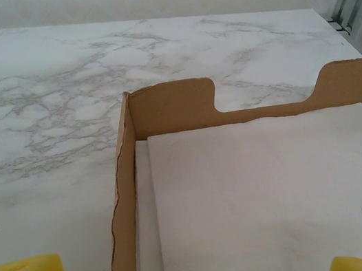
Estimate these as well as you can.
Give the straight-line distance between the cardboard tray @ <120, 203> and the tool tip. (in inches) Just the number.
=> 2.0
